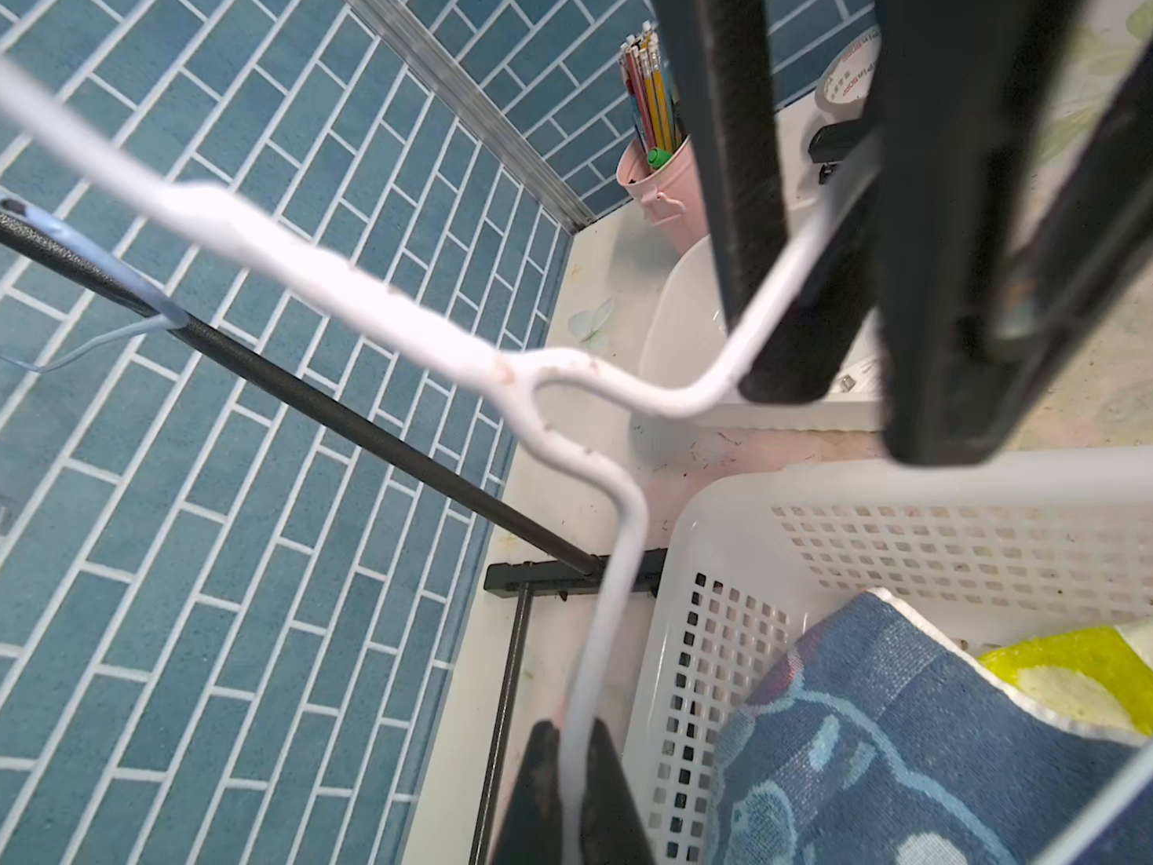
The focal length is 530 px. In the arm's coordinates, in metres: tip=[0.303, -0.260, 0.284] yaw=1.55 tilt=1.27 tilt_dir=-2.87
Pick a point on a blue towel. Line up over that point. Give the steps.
Blue towel: at (886, 755)
Spot straight below the gripper: (913, 815)
Gap right in the image ≈ -0.004 m
Gap up in the image ≈ 0.021 m
Image right, in the arm's axes = (cos(yaw), sin(yaw)) = (cos(1.55), sin(1.55)) = (0.021, 1.000)
Image up, in the arm's axes = (-sin(yaw), cos(yaw)) = (-1.000, 0.021)
Move = gap right · image right + gap up · image up = -0.004 · (0.021, 1.000) + 0.021 · (-1.000, 0.021) = (-0.021, -0.004) m
Target = tip + move = (0.303, -0.260) + (-0.021, -0.004) = (0.282, -0.264) m
Distance to move = √((-0.021)² + (-0.004)²) = 0.021 m
Lined up before the move (within 0.02 m)? 0.021 ≥ 0.02, so no
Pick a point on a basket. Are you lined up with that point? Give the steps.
Basket: at (1022, 545)
Spot straight below the gripper: (913, 815)
Gap right in the image ≈ 0.074 m
Gap up in the image ≈ 0.080 m
Image right, in the arm's axes = (cos(yaw), sin(yaw)) = (cos(1.55), sin(1.55)) = (0.021, 1.000)
Image up, in the arm's axes = (-sin(yaw), cos(yaw)) = (-1.000, 0.021)
Move = gap right · image right + gap up · image up = 0.074 · (0.021, 1.000) + 0.080 · (-1.000, 0.021) = (-0.078, 0.076) m
Target = tip + move = (0.303, -0.260) + (-0.078, 0.076) = (0.225, -0.184) m
Distance to move = √((-0.078)² + 0.076²) = 0.109 m
Lined up (within 0.02 m)? 0.109 ≥ 0.02, so no
